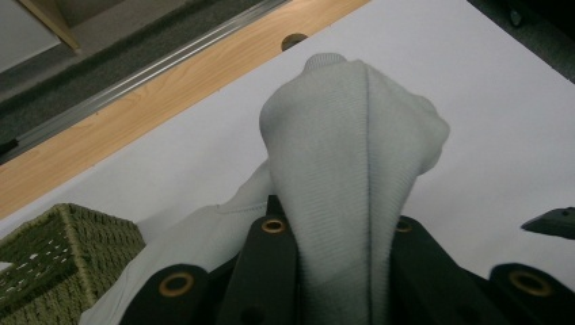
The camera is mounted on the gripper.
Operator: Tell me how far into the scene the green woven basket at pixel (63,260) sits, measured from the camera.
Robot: 32.3 centimeters
